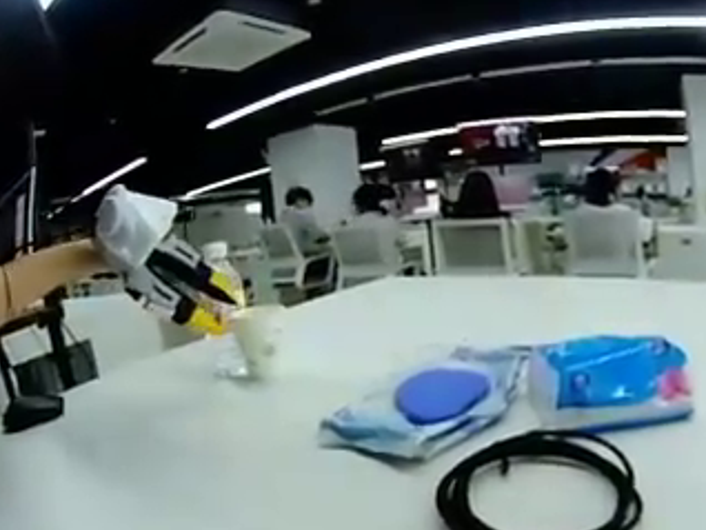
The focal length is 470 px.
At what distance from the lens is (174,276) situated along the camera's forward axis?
51.1 cm

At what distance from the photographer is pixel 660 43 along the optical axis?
141.01 inches

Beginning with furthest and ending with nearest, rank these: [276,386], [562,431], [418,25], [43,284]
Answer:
[418,25], [276,386], [43,284], [562,431]

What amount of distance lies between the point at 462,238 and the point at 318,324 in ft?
7.044

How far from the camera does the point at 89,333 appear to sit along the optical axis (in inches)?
78.81

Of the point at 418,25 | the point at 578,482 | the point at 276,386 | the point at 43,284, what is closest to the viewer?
the point at 578,482

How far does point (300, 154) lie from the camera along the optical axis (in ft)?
17.514

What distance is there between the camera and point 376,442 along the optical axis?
35.2 centimetres

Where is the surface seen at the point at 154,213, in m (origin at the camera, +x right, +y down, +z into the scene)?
(-0.198, -0.057, 0.441)

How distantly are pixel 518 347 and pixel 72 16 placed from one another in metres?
3.853

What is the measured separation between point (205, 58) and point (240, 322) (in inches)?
154.42

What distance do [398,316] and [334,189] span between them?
456.8cm

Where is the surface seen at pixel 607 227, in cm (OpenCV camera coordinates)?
(148.1, -27.6, 248.5)

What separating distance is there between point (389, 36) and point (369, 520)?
4506 mm

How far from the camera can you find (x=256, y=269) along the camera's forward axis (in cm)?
434.2

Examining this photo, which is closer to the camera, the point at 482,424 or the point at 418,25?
the point at 482,424

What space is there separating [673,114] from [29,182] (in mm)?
5721

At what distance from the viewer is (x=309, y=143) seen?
5295 millimetres

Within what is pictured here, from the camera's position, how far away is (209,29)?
329.5cm

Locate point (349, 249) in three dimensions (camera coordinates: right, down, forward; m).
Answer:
(-0.025, -0.123, 3.685)

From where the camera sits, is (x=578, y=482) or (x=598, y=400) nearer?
(x=578, y=482)

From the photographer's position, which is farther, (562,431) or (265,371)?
(265,371)

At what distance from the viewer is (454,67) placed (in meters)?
4.681
